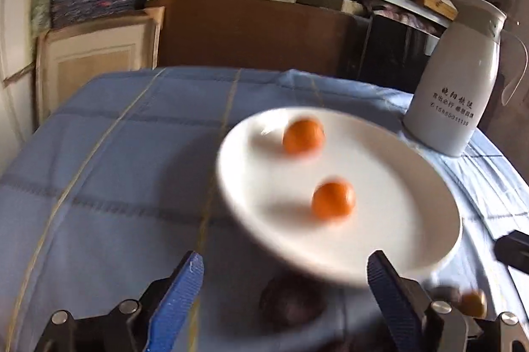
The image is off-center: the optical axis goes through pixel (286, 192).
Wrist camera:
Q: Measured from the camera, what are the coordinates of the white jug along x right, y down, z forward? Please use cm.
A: [28.2, -17.0, 33.4]
